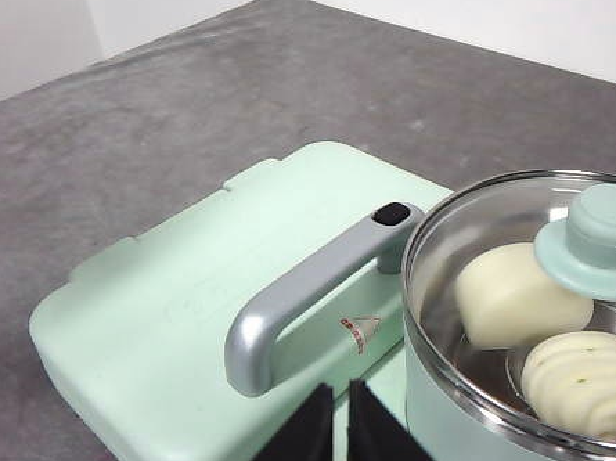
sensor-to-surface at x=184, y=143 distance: 0.668m
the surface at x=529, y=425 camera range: 0.214m
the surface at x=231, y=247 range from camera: 0.391m
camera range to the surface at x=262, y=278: 0.362m
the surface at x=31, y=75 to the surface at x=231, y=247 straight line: 0.976m
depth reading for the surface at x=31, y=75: 1.197m
